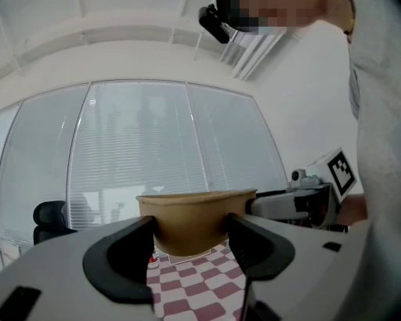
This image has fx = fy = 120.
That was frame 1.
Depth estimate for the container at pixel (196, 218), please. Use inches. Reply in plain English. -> It's 3.1 in away.
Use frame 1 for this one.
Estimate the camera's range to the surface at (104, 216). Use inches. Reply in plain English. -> It's 23.5 in away.
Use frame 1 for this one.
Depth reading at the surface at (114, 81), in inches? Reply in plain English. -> Looks like 35.8 in.
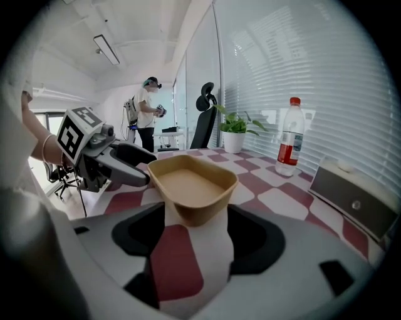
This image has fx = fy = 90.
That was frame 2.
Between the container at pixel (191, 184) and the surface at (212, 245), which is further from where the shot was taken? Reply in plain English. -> That would be the container at pixel (191, 184).
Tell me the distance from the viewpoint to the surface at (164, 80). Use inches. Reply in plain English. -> Approximately 106.4 in.
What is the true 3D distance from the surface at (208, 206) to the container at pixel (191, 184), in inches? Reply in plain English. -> About 4.2 in.
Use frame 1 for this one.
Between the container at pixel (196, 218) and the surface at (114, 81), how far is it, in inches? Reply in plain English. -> approx 58.5 in
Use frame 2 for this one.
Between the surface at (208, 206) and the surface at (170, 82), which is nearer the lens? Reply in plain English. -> the surface at (208, 206)
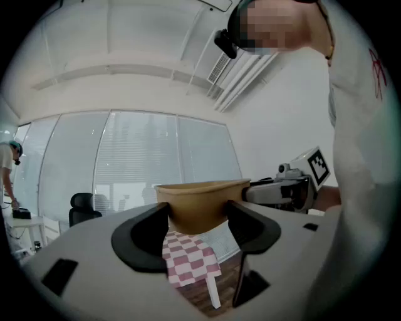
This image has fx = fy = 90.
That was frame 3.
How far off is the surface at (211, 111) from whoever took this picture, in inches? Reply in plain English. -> 73.2 in.
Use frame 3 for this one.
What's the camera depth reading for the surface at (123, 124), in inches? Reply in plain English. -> The camera is 41.1 in from the surface at (123, 124).
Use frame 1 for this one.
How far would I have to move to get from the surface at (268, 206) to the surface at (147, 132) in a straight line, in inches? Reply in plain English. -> About 37.7 in apart.
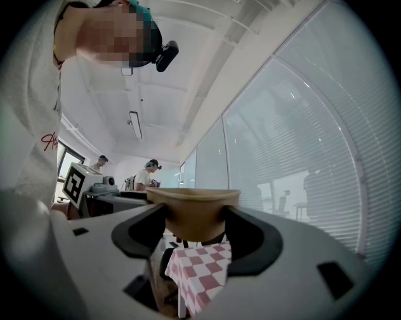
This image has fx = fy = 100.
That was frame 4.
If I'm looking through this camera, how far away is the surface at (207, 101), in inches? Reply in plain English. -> It's 80.6 in away.
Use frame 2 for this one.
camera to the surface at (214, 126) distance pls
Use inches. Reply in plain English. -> I'd say 31.7 in.
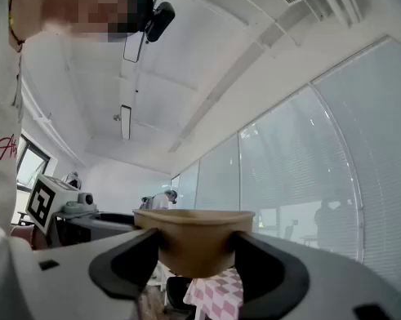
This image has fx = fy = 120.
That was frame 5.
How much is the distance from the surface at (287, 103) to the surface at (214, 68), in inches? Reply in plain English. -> roughly 53.9 in
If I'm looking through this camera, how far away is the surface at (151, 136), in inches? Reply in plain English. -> Its depth is about 142.1 in.
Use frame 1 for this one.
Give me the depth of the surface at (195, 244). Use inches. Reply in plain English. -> About 3.1 in.
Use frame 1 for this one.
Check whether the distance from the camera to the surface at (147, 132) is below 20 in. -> no
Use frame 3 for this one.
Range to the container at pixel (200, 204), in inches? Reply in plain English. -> Roughly 3.1 in from the viewpoint.
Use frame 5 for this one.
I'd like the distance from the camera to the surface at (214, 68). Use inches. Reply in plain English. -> The depth is 72.0 in.
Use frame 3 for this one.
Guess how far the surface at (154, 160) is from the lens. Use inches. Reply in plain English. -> Looks like 43.2 in.
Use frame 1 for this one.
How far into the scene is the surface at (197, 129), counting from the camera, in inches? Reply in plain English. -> It's 42.0 in away.
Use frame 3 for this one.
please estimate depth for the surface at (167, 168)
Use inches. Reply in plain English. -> Estimated at 44.9 in.
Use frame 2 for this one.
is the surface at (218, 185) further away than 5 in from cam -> yes
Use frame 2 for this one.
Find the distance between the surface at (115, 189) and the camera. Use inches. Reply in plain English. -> 6.7 in or so.
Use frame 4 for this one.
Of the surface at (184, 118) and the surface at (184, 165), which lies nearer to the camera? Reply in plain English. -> I'd say the surface at (184, 118).
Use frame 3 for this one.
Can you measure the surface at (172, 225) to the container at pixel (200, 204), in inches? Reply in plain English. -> Looks like 1.7 in.
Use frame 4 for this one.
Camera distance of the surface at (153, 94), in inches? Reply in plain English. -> Close to 77.2 in.
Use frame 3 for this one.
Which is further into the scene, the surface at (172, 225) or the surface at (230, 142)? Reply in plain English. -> The surface at (230, 142), by depth.
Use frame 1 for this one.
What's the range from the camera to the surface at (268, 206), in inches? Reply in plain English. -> Its depth is about 5.0 in.
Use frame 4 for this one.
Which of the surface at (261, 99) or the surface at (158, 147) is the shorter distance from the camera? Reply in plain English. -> Should be the surface at (261, 99).
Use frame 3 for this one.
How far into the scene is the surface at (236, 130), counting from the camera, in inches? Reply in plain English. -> About 72.9 in from the camera.
